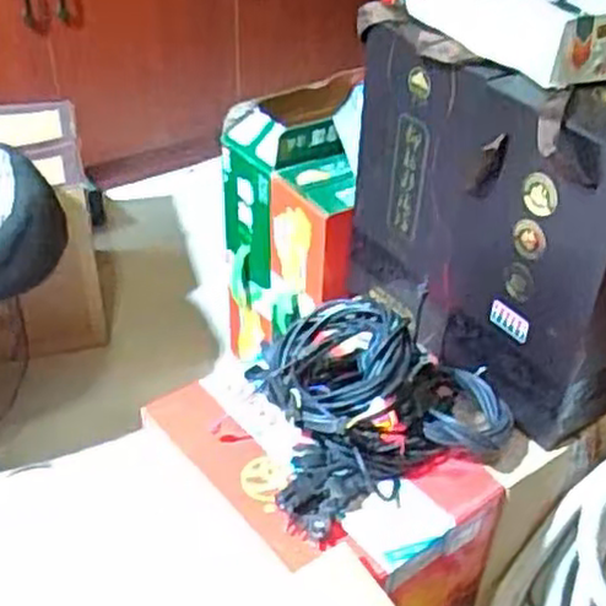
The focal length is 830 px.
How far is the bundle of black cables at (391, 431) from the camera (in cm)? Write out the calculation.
Edge pixels: (278, 502), (496, 392)
Physical size: about 26.1 cm
Size in the image = sqrt((496 - 278)^2 + (502 - 392)^2) = 244 px
Depth = focal length * physical size / size in the image = 830 * 26.1 / 244 = 88.8 cm
